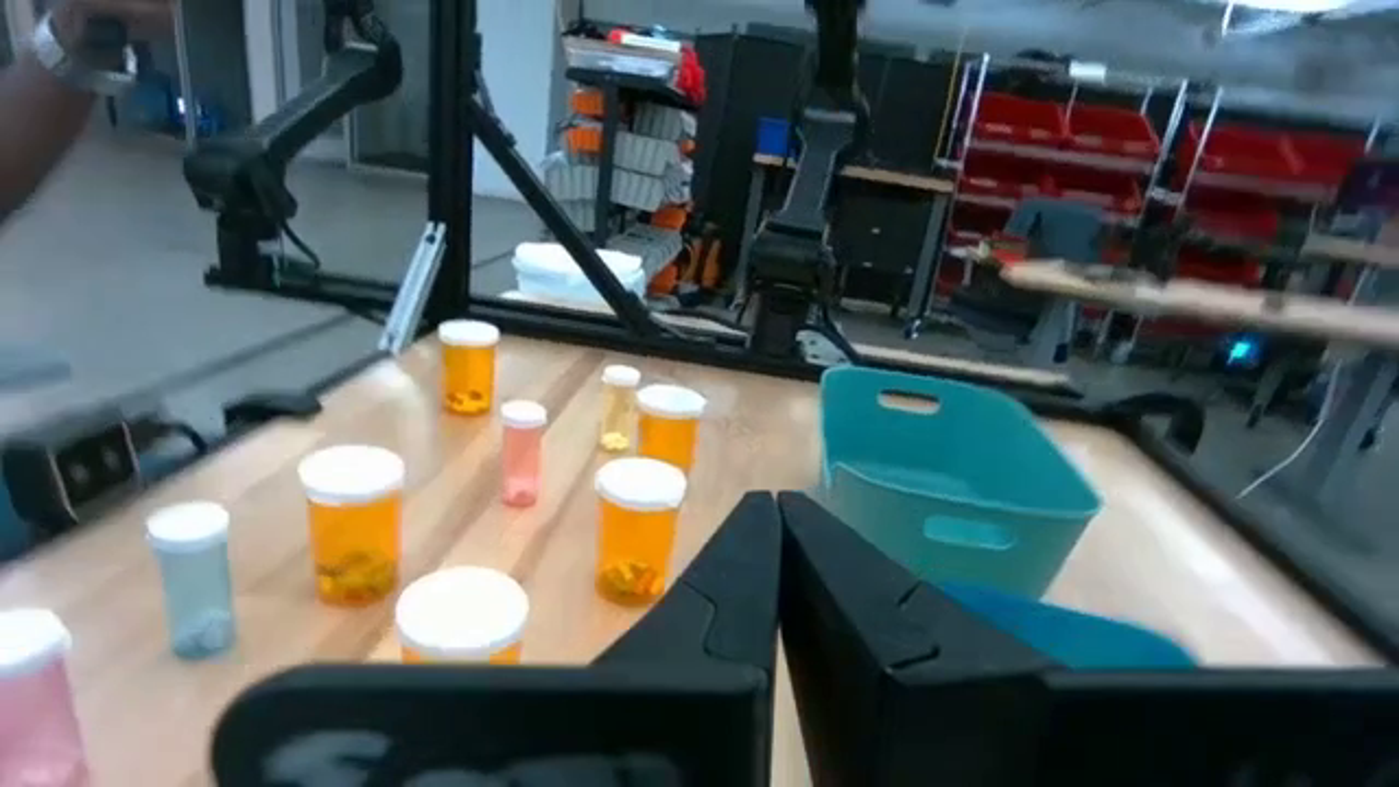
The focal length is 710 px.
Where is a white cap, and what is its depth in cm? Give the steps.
Position in the image: (464, 604)
Edge pixels: (396, 613), (527, 613)
Apparent span = 527 - 396 = 131 px
Real span ~ 4.5 cm
Depth = focal length * real span / apparent span = 710 * 4.5 / 131 = 24.4 cm
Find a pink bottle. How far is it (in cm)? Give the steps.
Position in the image: (521, 414)
Edge pixels: (523, 401), (523, 506)
Apparent span = 506 - 401 = 105 px
Real span ~ 6.7 cm
Depth = focal length * real span / apparent span = 710 * 6.7 / 105 = 45.3 cm
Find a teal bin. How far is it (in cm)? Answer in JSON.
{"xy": [934, 449], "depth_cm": 54.4}
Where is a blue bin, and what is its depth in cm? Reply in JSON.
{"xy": [1085, 641], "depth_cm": 29.6}
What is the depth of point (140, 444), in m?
0.397
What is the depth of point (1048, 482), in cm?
43.4
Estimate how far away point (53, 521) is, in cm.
35.1
